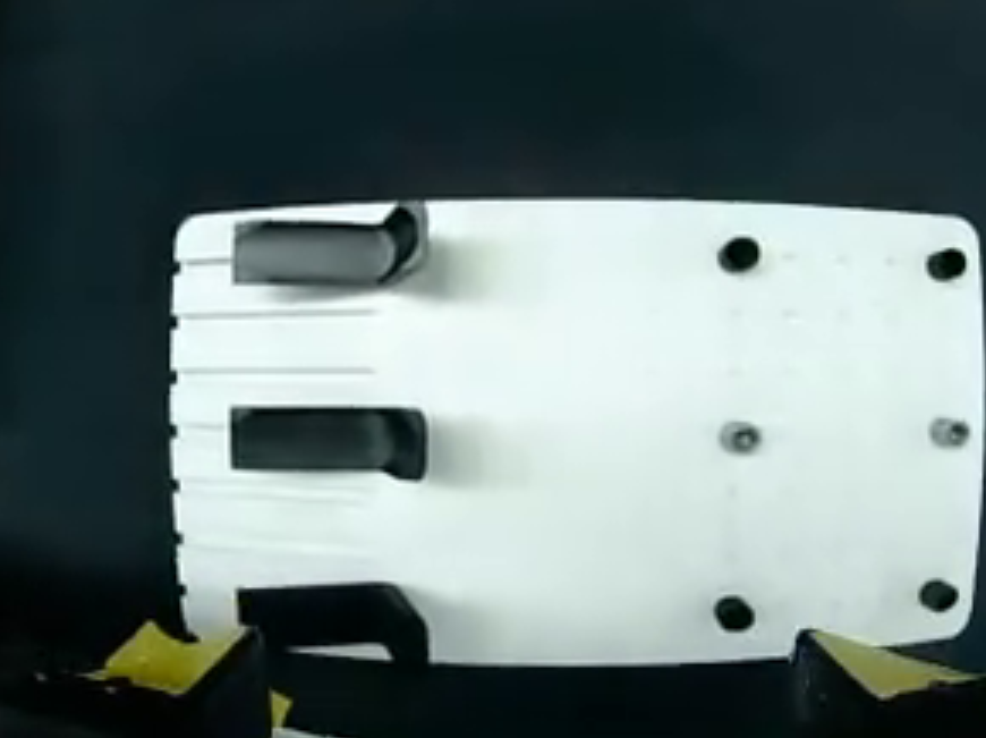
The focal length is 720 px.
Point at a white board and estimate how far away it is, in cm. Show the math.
Location: (572, 341)
Edges: (578, 202), (578, 661)
Span in pixels = 661 - 202 = 459 px
True span ≈ 15.7 cm
Depth = focal length × true span / span in pixels = 720 × 15.7 / 459 = 24.6 cm
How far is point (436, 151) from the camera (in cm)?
24.5
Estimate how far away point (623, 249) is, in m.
0.234
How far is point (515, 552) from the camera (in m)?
0.235
